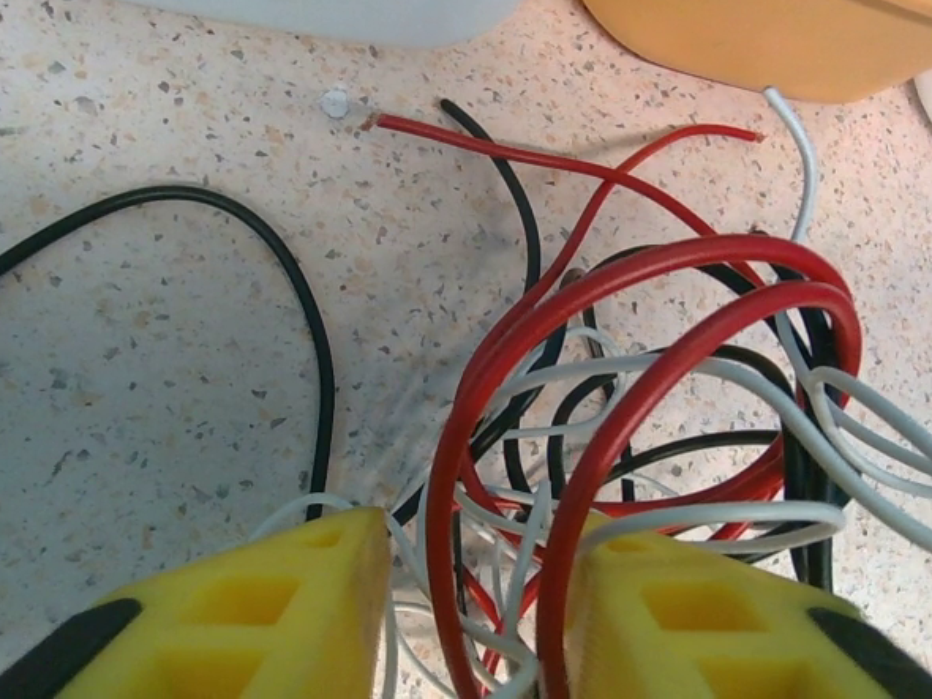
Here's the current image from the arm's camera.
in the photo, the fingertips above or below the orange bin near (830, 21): below
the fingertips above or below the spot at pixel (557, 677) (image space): above
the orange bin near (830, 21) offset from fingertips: right: 9.4 cm, up: 7.0 cm and forward: 11.4 cm
